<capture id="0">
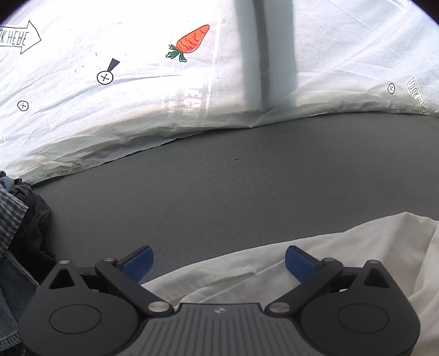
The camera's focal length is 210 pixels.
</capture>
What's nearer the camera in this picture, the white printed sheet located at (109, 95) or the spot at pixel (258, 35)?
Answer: Should be the spot at pixel (258, 35).
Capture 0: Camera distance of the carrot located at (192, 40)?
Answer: About 8.5 inches from the camera.
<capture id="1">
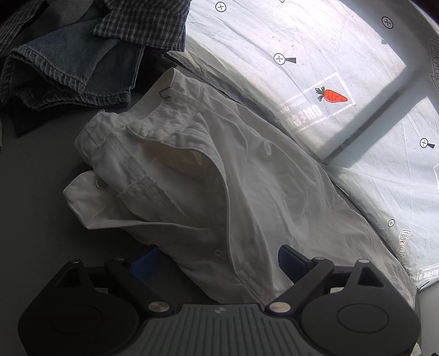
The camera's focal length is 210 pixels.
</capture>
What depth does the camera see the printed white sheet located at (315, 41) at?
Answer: 11.4 inches from the camera.
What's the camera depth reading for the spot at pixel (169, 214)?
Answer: Approximately 5.5 inches.
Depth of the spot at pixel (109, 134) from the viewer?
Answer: That's 5.6 inches.
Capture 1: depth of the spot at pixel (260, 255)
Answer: The camera is 5.7 inches from the spot at pixel (260, 255).
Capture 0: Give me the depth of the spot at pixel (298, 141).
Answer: Maybe 11.0 inches.
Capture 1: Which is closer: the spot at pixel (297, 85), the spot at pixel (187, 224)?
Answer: Closer: the spot at pixel (187, 224)
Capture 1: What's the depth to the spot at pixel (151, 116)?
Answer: Maybe 6.6 inches.
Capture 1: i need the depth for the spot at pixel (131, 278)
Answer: It's 3.0 inches away.
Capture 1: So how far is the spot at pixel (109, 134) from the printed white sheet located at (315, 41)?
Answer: About 16.6 inches.
